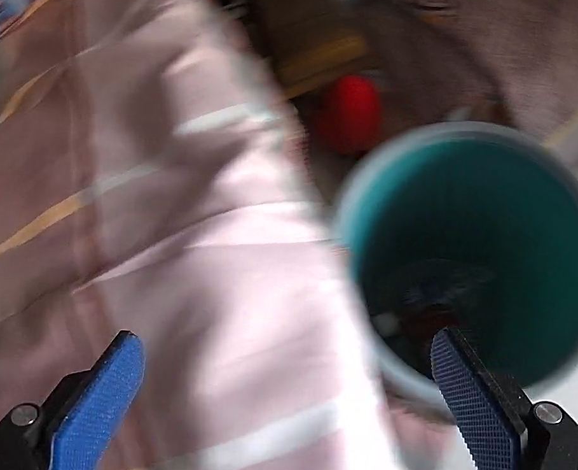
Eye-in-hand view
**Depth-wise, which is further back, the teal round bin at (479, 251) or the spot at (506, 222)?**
The teal round bin at (479, 251)

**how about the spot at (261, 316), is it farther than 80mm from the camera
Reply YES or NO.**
YES

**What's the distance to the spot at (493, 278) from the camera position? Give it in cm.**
Around 42.3cm

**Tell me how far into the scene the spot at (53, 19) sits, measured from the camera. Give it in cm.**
Around 41.6cm

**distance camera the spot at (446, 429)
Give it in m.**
Around 0.220m

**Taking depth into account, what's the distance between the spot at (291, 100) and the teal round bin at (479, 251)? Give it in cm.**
Around 54.9cm

